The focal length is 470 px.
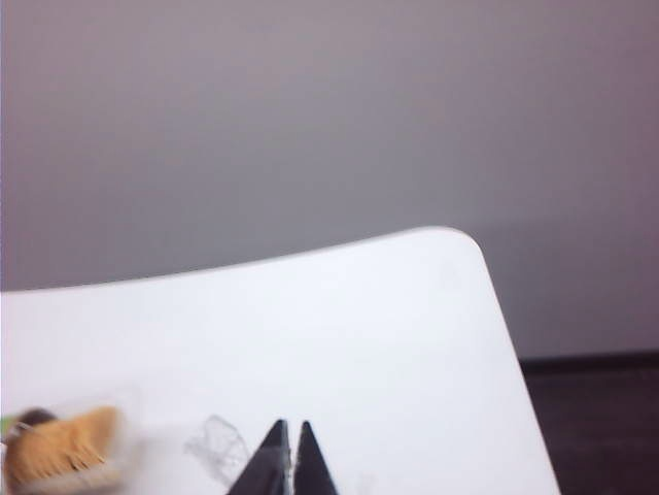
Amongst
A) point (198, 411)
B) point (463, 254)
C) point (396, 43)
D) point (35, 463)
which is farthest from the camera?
point (396, 43)

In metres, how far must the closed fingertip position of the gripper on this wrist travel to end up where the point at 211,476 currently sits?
0.260

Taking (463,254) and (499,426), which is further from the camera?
(463,254)

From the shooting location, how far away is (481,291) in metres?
0.408

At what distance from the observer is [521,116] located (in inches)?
28.59

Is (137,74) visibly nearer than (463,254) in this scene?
No

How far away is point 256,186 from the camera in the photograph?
0.817 metres

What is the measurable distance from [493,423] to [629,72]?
2.021 ft

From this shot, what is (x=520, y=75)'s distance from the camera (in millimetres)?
689

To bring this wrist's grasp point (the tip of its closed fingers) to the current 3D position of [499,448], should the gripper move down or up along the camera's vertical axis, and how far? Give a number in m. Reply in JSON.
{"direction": "down", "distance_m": 0.090}

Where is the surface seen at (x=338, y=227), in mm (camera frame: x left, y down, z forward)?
(-5, -35, 869)

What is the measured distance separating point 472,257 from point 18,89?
2.403 ft

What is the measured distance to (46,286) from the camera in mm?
1005

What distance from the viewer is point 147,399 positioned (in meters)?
0.383

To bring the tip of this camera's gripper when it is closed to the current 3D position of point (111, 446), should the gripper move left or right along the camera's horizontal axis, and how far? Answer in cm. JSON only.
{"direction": "left", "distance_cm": 14.0}

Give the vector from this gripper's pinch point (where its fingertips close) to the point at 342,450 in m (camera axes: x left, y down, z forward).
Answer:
(-0.014, 0.100, 0.220)

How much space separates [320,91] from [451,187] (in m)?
0.277

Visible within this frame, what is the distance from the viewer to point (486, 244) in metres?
0.891

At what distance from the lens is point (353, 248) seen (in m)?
0.493

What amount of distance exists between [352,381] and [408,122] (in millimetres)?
490

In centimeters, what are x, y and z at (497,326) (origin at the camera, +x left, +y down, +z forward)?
(-12.9, 6.4, 37.3)

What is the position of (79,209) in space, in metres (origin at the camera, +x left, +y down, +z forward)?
(0.472, -0.067, 0.869)

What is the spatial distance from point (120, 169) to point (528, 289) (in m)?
0.815

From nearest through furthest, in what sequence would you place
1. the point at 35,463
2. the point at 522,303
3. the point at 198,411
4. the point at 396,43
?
the point at 35,463
the point at 198,411
the point at 396,43
the point at 522,303

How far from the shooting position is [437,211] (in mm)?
842

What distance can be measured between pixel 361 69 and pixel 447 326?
0.448 meters

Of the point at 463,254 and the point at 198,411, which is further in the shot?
the point at 463,254
